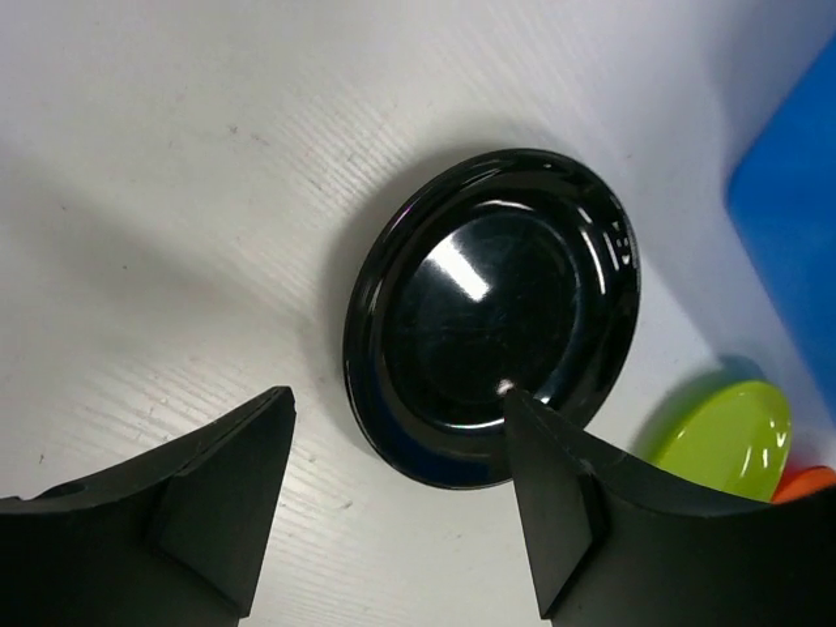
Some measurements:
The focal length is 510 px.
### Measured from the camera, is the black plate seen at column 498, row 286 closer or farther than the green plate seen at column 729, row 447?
closer

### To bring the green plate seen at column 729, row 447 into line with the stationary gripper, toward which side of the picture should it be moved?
left

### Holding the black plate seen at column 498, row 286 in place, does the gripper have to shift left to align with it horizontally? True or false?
false

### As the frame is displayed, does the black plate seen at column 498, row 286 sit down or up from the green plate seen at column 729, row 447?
up

